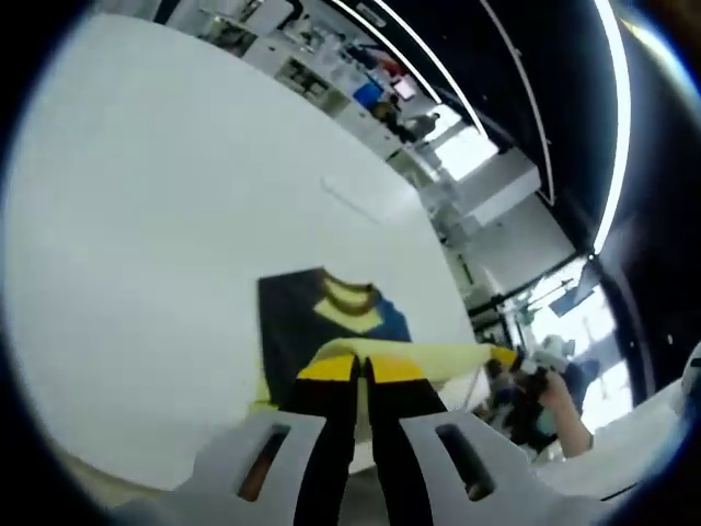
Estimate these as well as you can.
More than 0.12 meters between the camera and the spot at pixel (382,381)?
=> nope
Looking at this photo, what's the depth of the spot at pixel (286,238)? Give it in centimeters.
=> approx. 36.6 centimeters
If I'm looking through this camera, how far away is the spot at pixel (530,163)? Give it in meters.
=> approx. 3.274 meters
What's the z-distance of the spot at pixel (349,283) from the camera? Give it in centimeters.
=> approx. 42.4 centimeters
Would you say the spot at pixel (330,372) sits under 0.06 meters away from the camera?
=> nope
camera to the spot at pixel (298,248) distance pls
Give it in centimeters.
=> approx. 37.6 centimeters
